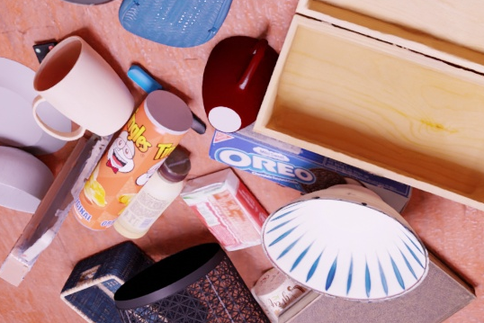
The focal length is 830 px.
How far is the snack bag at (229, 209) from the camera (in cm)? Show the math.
Edges: (201, 176), (258, 245)
Real size across the view ≈ 11.7 cm
Size in the image = √((258 − 201)² + (245 − 176)²) = 89 px
Depth = focal length × real size ÷ size in the image = 830 × 11.7 ÷ 89 = 109.1 cm
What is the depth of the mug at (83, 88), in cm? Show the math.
Edges: (76, 35), (76, 140)
Real size across the view ≈ 12.4 cm
Size in the image = 140 − 35 = 105 px
Depth = focal length × real size ÷ size in the image = 830 × 12.4 ÷ 105 = 98.0 cm
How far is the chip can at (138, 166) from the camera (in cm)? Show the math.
Edges: (180, 97), (80, 223)
Real size across the view ≈ 19.7 cm
Size in the image = √((180 − 80)² + (223 − 97)²) = 161 px
Depth = focal length × real size ÷ size in the image = 830 × 19.7 ÷ 161 = 101.6 cm
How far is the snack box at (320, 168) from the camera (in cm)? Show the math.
Edges: (212, 136), (404, 207)
Real size across the view ≈ 23.3 cm
Size in the image = √((404 − 212)² + (207 − 136)²) = 205 px
Depth = focal length × real size ÷ size in the image = 830 × 23.3 ÷ 205 = 94.3 cm
